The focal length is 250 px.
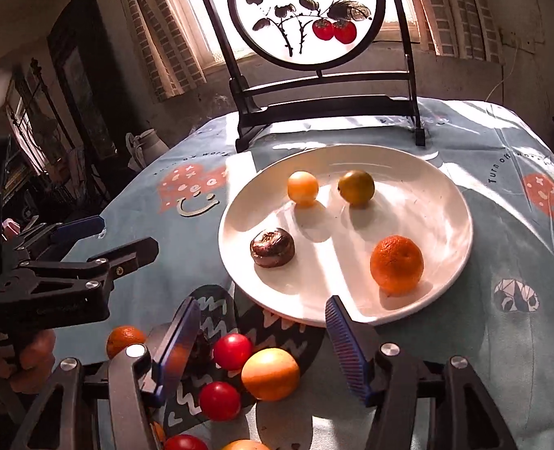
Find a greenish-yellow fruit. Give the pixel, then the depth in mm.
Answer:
(356,187), 255 mm

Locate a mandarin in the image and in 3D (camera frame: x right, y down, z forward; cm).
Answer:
(396, 269), at (8.8, 3.2, 16.8)

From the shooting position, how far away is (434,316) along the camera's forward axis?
158mm

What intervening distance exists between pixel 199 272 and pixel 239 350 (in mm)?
120

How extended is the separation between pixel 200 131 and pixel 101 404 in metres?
0.699

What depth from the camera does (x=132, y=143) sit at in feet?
3.725

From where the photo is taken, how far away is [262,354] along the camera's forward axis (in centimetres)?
15.2

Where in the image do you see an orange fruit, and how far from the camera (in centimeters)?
(270,373), 13.9 centimeters

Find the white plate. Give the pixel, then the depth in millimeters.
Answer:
[411,215], 239 millimeters

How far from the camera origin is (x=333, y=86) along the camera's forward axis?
3.049 ft

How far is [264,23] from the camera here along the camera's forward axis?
0.369 m

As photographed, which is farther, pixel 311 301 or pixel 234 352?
pixel 311 301

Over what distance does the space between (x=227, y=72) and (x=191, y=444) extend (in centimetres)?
130.7

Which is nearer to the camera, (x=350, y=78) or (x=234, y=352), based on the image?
(x=234, y=352)

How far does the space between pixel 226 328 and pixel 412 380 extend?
0.584 feet

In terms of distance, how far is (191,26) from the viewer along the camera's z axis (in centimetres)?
92.7

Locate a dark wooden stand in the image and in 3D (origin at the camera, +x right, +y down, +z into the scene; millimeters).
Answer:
[329, 105], at (102, -230, 441)

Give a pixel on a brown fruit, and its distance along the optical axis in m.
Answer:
(272,246), 0.222 m

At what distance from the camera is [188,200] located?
1.266ft

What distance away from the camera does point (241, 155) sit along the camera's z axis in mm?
447

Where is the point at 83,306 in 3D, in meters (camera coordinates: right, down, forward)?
(-0.093, 0.038, 0.089)

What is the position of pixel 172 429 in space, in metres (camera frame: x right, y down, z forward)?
(-0.082, 0.163, 0.138)

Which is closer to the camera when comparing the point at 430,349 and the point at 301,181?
the point at 430,349
